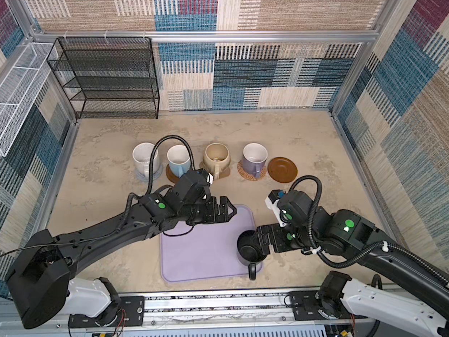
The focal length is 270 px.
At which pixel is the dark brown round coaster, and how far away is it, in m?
(283, 170), 1.029 m
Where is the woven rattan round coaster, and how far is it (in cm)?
(247, 176), 101.2 cm
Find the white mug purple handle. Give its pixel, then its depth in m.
(254, 155), 1.015 m
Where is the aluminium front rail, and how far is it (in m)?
(245, 313), 0.749 m
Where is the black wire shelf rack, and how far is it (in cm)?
(100, 77), 111.5 cm
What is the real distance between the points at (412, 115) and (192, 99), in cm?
78.2
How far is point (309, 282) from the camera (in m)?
0.801
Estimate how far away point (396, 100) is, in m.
0.889
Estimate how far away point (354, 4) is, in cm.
90.4
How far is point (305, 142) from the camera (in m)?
1.118
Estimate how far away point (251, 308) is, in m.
0.764
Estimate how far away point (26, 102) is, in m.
0.739
